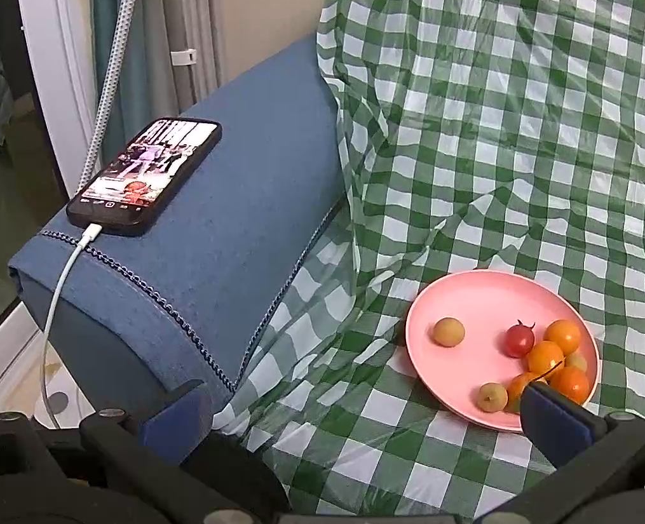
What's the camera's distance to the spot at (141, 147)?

I'd estimate 15.7 in.

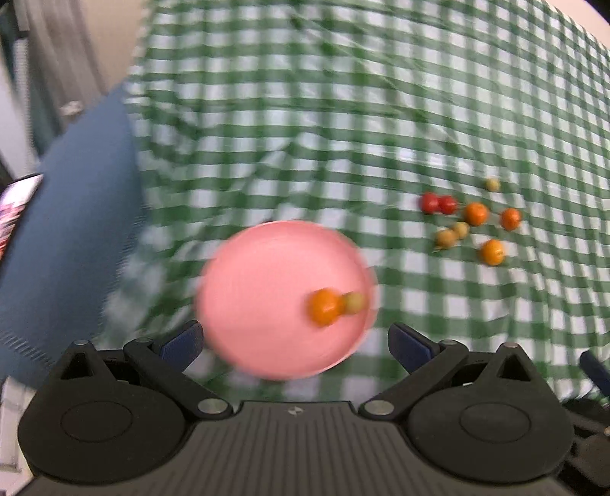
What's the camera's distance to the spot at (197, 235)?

I'd estimate 14.2 in.

